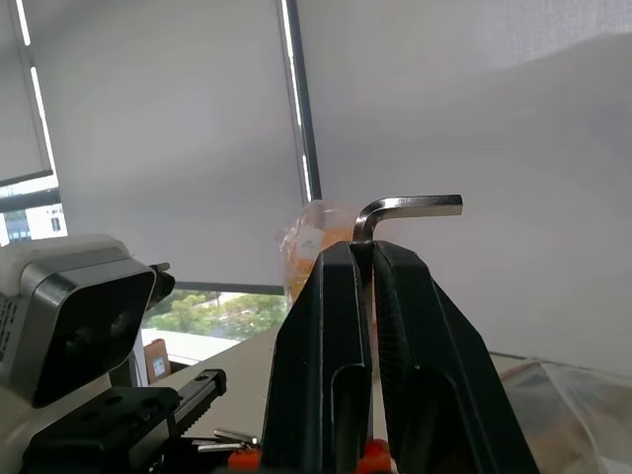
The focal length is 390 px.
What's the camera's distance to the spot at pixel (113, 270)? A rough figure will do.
Approximately 0.13 meters.
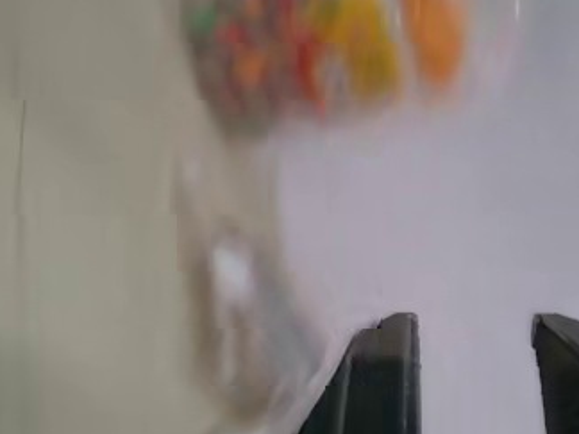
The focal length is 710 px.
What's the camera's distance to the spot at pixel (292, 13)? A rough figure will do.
Approximately 0.54 meters.
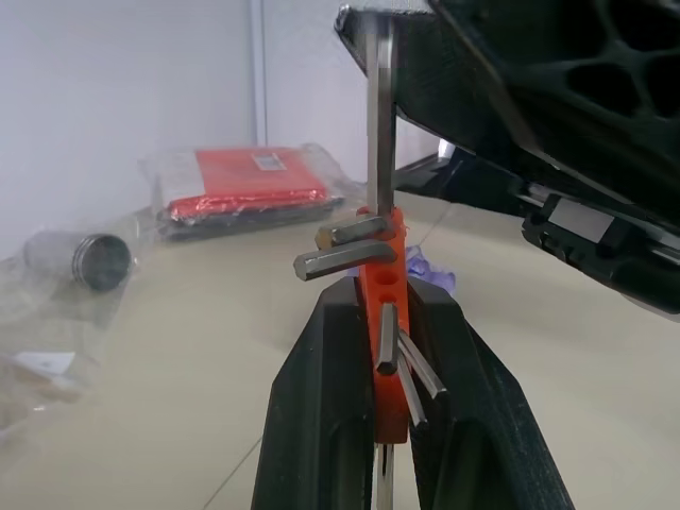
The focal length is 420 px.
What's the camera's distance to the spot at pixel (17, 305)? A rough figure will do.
Approximately 0.36 meters.
